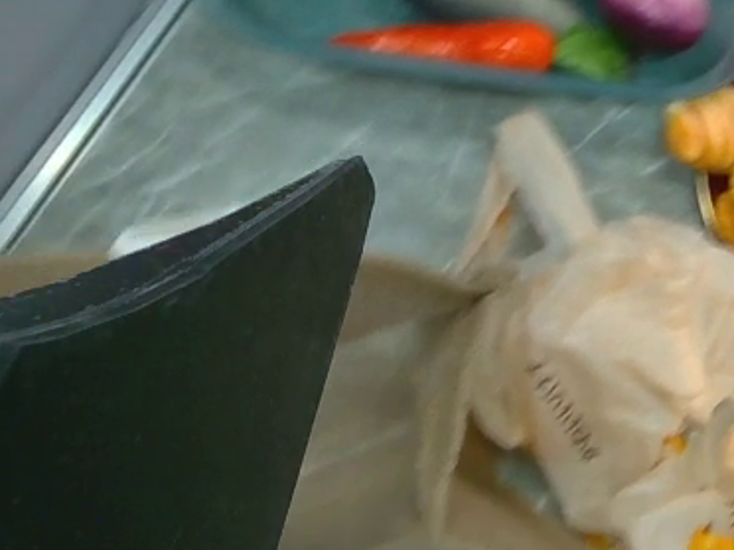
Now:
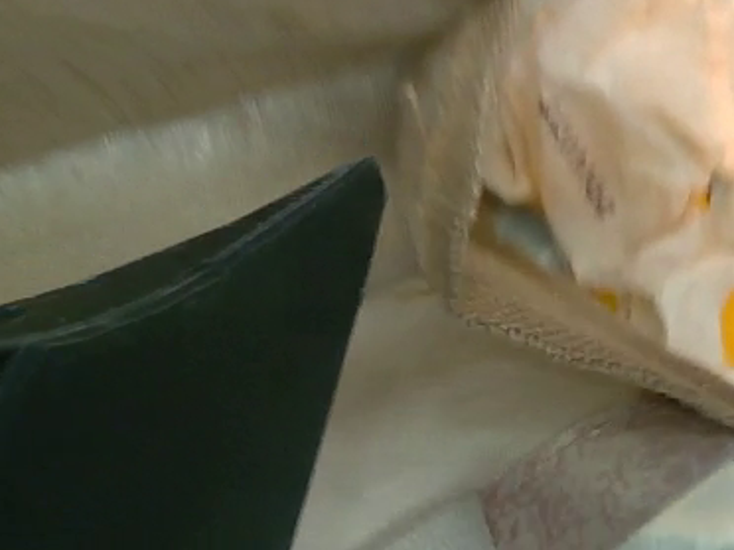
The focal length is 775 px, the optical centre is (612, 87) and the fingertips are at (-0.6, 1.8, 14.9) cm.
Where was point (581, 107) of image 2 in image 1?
[565, 363]
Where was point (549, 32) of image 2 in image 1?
[538, 299]
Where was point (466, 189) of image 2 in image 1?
[449, 450]
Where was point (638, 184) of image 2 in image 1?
[617, 431]
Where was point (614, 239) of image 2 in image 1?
[599, 482]
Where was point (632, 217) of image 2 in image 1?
[614, 462]
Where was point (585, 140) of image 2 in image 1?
[570, 393]
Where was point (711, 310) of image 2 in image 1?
[678, 547]
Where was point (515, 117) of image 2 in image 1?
[512, 371]
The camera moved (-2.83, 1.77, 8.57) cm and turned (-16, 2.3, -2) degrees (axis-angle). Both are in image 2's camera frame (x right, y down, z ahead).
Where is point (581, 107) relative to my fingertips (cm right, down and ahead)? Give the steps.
In image 1: (565, 363)
Lens distortion: small
Without the rotation = (565, 363) rotated by (16, -2.3, 2) degrees = (532, 134)
Parallax in x = 532 - 581 = -49 px
Pixels from centre = 532 - 612 = -80 px
Depth = (focal length * move right - pixels from centre * move ahead) / parallax = (775 * (-2.83) - (-80) * 8.57) / (-49) = (-2193.25 - (-685.6)) / (-49) = -1507.65 / (-49) = 30.8 cm
Right of the camera = (x - centre x) * depth / focal length = (581 - 612) * 30.8 / 775 = -1.2 cm
Down from the camera = (y - centre y) * depth / focal length = (107 - 87) * 30.8 / 775 = 0.8 cm
Offset = (right, down, depth) - fingertips = (-1.2, 0.8, 30.8) - (-0.6, 1.8, 14.9) = (-0.6, -1.0, 15.9) cm
Between the fingers? no
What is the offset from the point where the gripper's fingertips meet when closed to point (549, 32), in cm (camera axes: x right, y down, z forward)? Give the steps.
In image 1: (538, 299)
Lens distortion: small
Without the rotation = (538, 299) rotated by (16, -2.3, 2) degrees = (506, 75)
Parallax in x = 506 - 549 = -43 px
Pixels from centre = 506 - 612 = -106 px
Depth = (focal length * move right - pixels from centre * move ahead) / parallax = (775 * (-2.83) - (-106) * 8.57) / (-43) = (-2193.25 - (-908.42)) / (-43) = -1284.83 / (-43) = 29.9 cm
Right of the camera = (x - centre x) * depth / focal length = (549 - 612) * 29.9 / 775 = -2.4 cm
Down from the camera = (y - centre y) * depth / focal length = (32 - 87) * 29.9 / 775 = -2.1 cm
Offset = (right, down, depth) - fingertips = (-2.4, -2.1, 29.9) - (-0.6, 1.8, 14.9) = (-1.8, -3.9, 15.0) cm
Between the fingers? no
